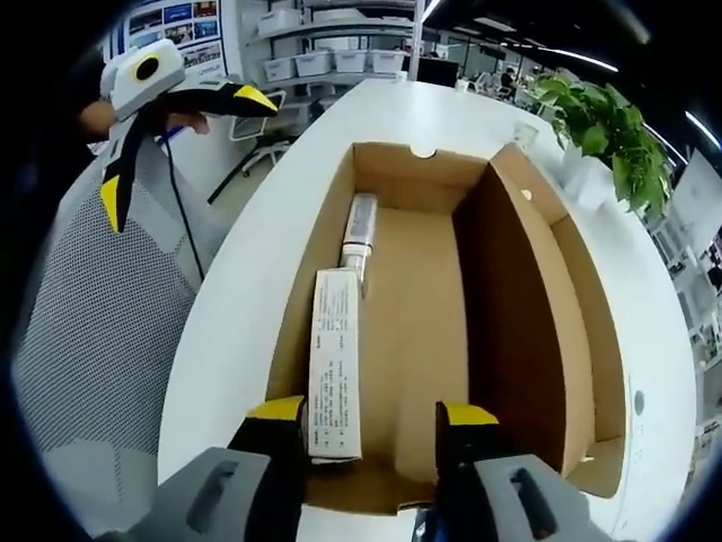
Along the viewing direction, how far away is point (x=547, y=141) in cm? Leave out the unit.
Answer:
61.4
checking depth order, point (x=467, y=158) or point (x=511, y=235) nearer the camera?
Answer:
point (x=511, y=235)
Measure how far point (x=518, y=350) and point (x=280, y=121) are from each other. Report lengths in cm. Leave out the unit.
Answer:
214.3
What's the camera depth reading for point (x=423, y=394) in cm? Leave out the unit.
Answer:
17.4
